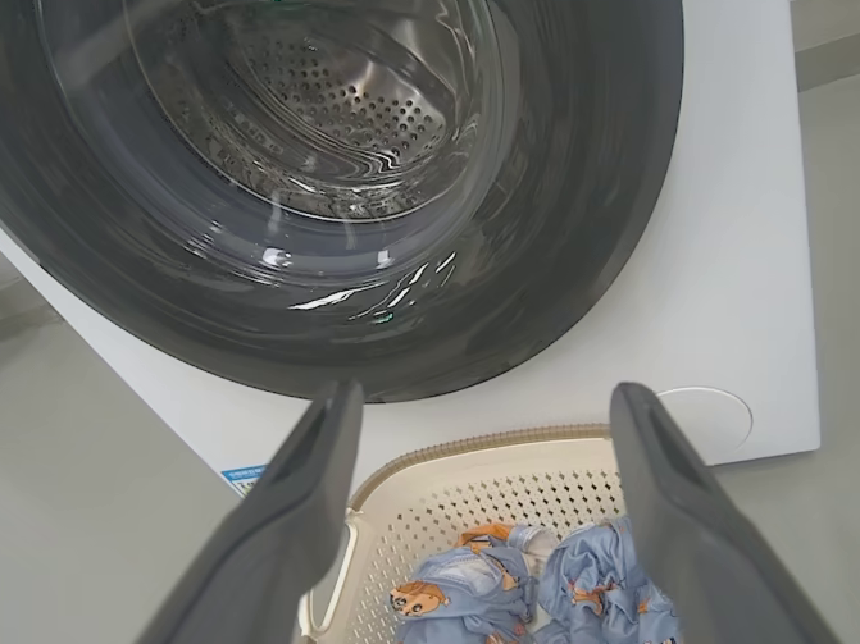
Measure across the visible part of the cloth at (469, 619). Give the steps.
True size ≈ 11.9 cm
Edge pixels: (390, 598), (527, 635)
Size in the image = √((527 - 390)² + (635 - 598)²) = 142 px
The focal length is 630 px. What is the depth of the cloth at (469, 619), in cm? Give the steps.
Depth = focal length × true size / size in the image = 630 × 11.9 / 142 = 52.8 cm
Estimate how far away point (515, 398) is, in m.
0.55
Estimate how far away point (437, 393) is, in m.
0.50
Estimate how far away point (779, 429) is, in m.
0.55
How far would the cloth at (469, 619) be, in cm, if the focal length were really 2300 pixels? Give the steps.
Depth = focal length × true size / size in the image = 2300 × 11.9 / 142 = 192.7 cm
